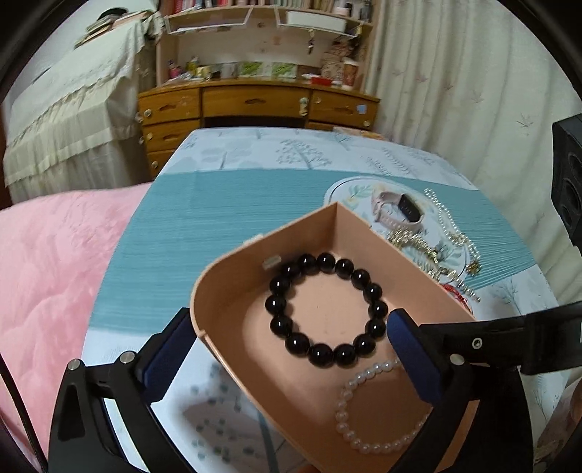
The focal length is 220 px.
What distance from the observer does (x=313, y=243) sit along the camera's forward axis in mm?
178

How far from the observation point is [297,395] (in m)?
0.111

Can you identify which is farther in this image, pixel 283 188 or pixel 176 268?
pixel 283 188

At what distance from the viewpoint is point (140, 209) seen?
21.9 cm

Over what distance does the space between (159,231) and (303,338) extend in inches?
6.72

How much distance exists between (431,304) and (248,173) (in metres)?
0.261

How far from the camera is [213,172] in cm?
28.3

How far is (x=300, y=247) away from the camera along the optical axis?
17.0cm

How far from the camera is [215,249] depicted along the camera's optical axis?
0.189m

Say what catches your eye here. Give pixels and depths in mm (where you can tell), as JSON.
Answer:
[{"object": "peach box", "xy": [232, 327], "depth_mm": 137}, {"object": "pearl bracelet", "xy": [378, 411]}, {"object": "wooden dresser", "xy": [254, 106], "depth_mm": 859}, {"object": "black bead bracelet", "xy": [323, 309]}]

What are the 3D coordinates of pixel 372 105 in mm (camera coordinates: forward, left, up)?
(880, -406, 691)

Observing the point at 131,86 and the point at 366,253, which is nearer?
the point at 366,253

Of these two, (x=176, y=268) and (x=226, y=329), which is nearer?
(x=226, y=329)

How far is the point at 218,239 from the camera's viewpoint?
19.7cm

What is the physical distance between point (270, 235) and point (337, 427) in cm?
12.7

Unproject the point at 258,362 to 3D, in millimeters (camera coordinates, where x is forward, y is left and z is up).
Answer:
(123, 19, -71)

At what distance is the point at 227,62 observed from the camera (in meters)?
1.029

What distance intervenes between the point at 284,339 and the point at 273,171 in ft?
0.751
